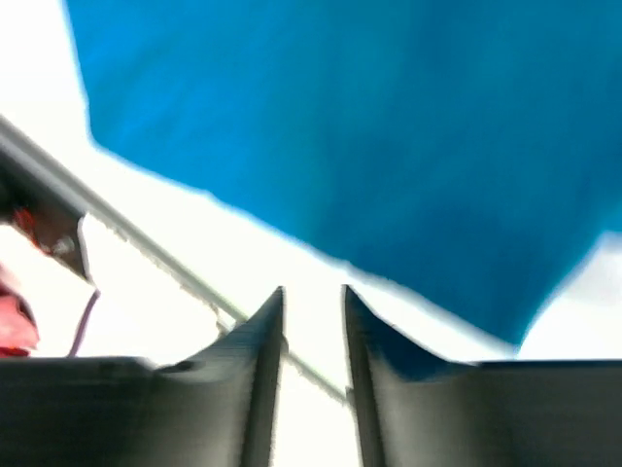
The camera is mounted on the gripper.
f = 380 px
(1) Checking: how far is the surface at <409, 157> from my camera right now?
Solution: around 132 mm
(2) The surface at <33, 300> is how far from the camera?
Solution: around 468 mm
(3) the depth at the surface at <388, 175>?
Solution: around 138 mm
(4) which one is more distant the surface at <511, 297> or the surface at <576, 380>
Solution: the surface at <511, 297>
(5) Please compare the surface at <384, 173> and the surface at <46, 113> and say which is nearer to the camera.
Solution: the surface at <384, 173>
(6) How distant is the surface at <33, 300> from the surface at <409, 157>?
Solution: around 522 mm
